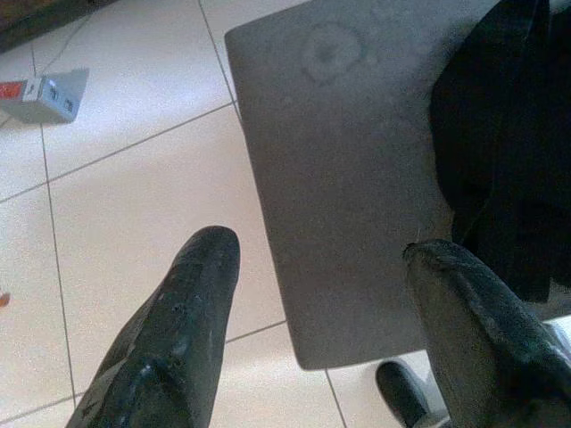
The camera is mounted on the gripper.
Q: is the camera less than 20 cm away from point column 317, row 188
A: nope
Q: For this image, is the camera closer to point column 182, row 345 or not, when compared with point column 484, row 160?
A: yep
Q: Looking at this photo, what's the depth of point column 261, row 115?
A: The image puts point column 261, row 115 at a depth of 51 cm.
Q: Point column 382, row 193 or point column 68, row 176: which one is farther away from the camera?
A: Between point column 382, row 193 and point column 68, row 176, the greater distance from the camera belongs to point column 68, row 176.
